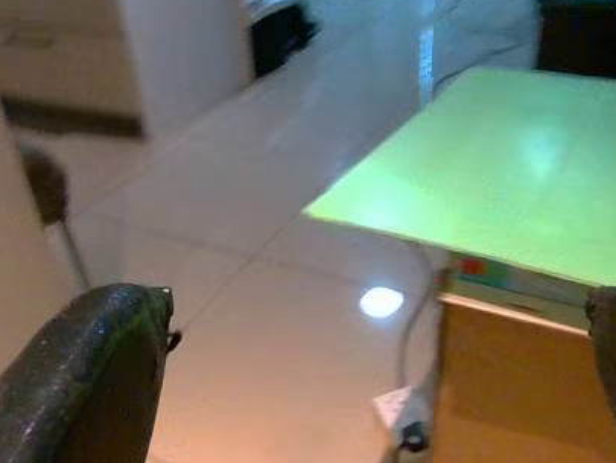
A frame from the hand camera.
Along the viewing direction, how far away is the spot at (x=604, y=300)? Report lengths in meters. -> Approximately 0.098 m
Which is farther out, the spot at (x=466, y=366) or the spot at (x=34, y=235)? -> The spot at (x=34, y=235)
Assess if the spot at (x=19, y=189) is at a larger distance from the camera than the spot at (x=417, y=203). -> Yep
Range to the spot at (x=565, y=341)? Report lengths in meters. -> Approximately 0.460 m
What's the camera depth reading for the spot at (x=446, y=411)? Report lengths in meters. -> Approximately 0.559 m
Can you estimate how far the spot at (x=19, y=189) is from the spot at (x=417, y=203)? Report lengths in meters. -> Approximately 0.586 m
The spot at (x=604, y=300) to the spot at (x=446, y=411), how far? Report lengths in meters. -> Approximately 0.492 m
